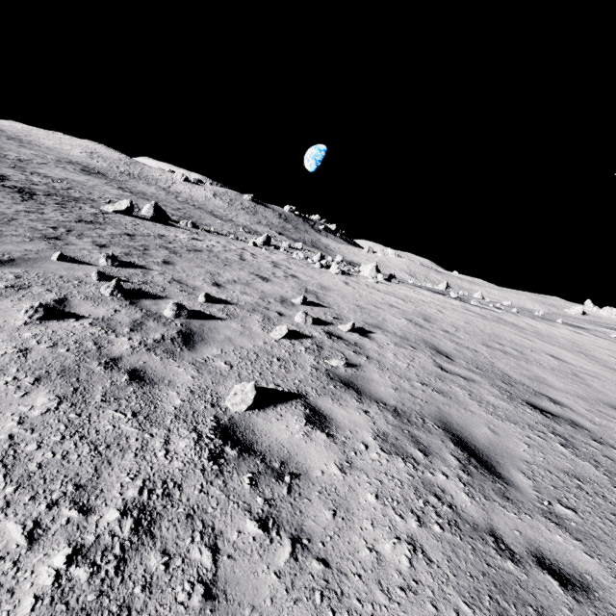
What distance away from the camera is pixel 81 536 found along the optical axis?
1.75m

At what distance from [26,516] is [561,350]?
14.6 metres

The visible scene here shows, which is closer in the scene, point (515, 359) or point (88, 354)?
point (88, 354)

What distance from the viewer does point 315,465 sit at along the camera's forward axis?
280cm

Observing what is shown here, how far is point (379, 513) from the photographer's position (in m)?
2.47

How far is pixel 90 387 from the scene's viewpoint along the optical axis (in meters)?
2.99

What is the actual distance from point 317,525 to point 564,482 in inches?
131

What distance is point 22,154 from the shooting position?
4484 cm

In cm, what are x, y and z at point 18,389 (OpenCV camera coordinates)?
(-254, 72, 271)

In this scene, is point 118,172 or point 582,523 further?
point 118,172

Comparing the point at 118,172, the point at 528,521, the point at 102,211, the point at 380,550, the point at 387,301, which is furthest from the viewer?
the point at 118,172

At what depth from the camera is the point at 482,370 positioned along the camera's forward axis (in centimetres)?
715

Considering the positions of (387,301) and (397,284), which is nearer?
(387,301)

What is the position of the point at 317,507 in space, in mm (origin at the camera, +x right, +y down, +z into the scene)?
(70, 1535, 2367)

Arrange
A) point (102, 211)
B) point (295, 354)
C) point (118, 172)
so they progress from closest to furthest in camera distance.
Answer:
1. point (295, 354)
2. point (102, 211)
3. point (118, 172)

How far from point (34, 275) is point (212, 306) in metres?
3.06

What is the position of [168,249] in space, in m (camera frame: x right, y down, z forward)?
(-5.48, -2.30, 12.14)

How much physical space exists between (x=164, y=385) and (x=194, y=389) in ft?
1.05

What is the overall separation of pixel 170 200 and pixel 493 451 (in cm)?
6308

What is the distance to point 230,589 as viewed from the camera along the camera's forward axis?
67.0 inches

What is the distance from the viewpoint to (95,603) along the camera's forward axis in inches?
58.8

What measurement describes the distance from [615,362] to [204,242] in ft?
65.6

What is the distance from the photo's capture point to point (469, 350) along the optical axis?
8562 millimetres
